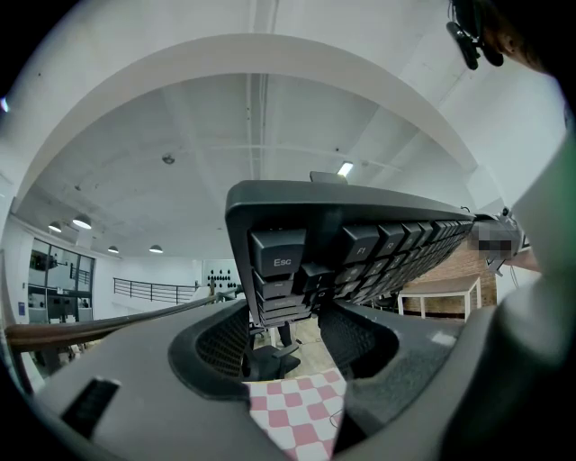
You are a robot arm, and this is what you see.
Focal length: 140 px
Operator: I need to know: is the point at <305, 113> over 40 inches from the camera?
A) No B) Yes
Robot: B) Yes
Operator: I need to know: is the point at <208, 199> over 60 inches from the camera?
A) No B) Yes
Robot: B) Yes
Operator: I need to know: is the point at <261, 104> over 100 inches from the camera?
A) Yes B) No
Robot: B) No
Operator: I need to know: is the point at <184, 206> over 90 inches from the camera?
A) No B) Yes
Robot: B) Yes
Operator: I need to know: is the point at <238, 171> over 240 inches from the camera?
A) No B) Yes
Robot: A) No
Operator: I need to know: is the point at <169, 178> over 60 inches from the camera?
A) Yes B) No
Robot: A) Yes
